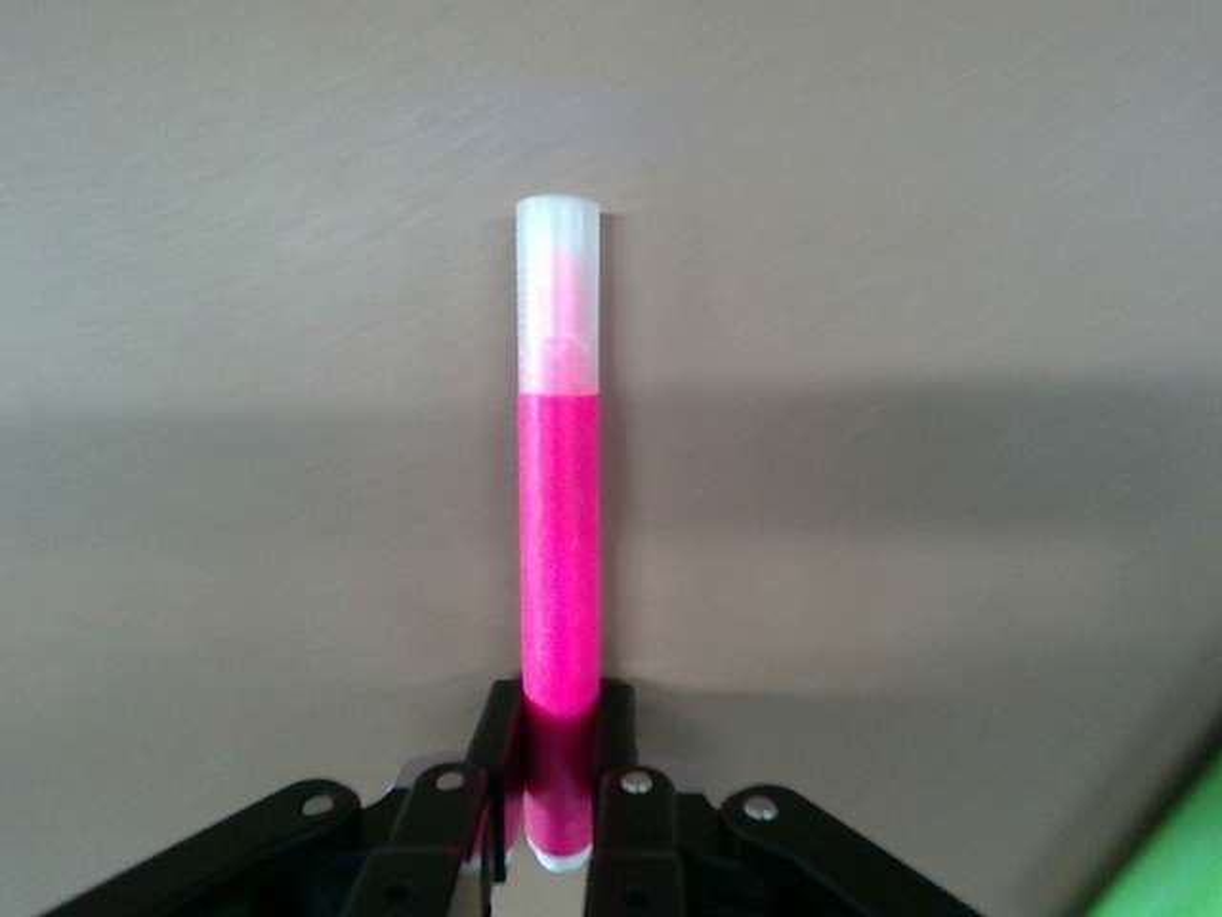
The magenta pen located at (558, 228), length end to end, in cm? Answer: I'd say 13.1 cm.
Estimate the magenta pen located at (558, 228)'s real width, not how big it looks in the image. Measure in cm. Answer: 1.5 cm or so.
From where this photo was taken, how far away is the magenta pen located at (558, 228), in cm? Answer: 13.2 cm, roughly.
